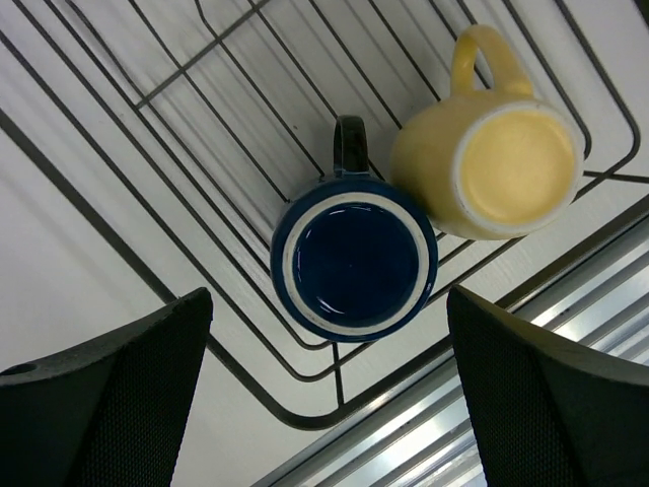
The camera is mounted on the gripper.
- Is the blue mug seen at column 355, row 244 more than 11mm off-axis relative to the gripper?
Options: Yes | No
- Yes
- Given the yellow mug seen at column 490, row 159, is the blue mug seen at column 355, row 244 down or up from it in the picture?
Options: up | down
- down
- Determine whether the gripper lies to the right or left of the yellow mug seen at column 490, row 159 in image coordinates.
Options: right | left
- left
